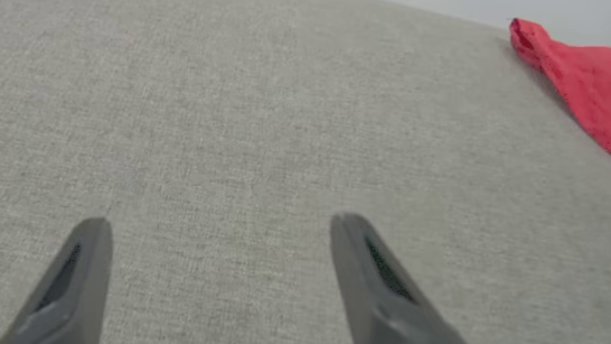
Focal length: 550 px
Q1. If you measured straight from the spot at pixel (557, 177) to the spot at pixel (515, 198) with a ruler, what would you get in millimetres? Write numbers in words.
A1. Thirty-four millimetres.

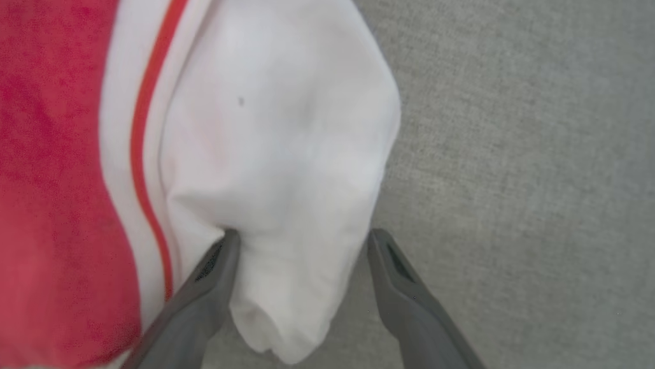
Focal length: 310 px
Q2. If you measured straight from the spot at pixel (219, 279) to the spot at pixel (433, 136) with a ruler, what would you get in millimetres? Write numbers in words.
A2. Eighty-five millimetres.

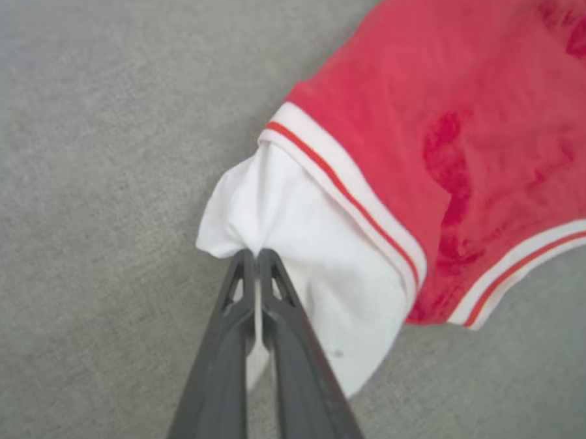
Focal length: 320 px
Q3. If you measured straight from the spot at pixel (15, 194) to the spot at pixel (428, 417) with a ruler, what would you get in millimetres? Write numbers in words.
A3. Two hundred thirty-one millimetres.

